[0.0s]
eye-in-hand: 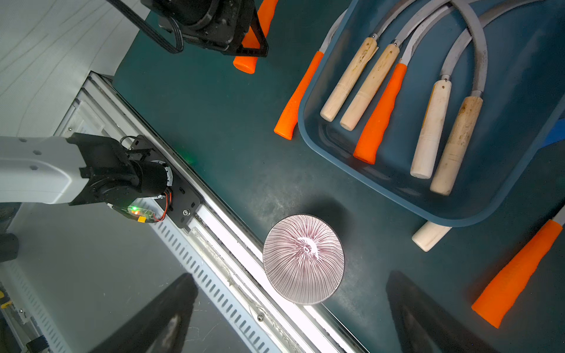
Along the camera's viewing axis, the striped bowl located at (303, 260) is 31 centimetres out.
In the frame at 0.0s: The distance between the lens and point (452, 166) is 26 centimetres.
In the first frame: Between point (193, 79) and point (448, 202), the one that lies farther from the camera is point (193, 79).
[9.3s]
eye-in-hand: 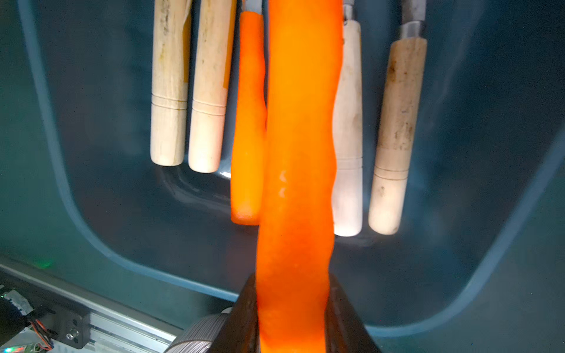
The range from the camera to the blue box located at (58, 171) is 11 centimetres.
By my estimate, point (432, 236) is 14 centimetres from the camera.
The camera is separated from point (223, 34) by 13 centimetres.
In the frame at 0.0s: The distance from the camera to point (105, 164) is 25 centimetres.
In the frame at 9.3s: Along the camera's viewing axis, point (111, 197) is 14 centimetres out.
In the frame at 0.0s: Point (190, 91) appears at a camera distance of 40 centimetres.
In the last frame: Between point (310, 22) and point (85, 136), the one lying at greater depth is point (85, 136).
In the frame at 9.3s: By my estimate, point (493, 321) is 19 centimetres from the camera.
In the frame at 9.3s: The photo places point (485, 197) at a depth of 10 centimetres.
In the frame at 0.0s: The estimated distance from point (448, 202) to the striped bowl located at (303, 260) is 22 centimetres.
